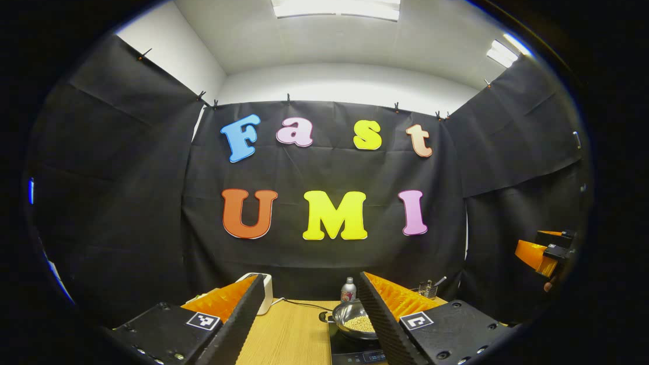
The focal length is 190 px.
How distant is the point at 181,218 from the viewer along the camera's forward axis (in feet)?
2.66

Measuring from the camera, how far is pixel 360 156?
3.619 feet

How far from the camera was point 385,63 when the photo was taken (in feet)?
6.29

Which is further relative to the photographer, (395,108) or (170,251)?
(395,108)

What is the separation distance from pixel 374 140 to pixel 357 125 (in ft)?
0.53

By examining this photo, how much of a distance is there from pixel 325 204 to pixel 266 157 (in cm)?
45.4

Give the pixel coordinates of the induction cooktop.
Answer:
(352, 351)

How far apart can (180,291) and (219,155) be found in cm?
93.9

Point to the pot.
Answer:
(356,320)

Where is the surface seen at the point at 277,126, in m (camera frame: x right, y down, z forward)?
(-0.296, -0.412, 1.123)

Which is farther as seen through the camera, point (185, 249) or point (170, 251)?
point (185, 249)

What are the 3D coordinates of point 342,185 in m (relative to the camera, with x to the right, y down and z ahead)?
(0.099, 0.018, 1.036)

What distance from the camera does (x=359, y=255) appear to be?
35.35 inches

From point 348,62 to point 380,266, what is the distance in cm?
261.7

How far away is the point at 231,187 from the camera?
3.085 feet

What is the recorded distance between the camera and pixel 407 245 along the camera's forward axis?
90.9 centimetres

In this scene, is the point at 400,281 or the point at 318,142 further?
the point at 318,142

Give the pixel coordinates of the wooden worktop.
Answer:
[288,344]

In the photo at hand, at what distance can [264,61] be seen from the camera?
1.94m

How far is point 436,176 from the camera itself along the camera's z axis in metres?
1.02
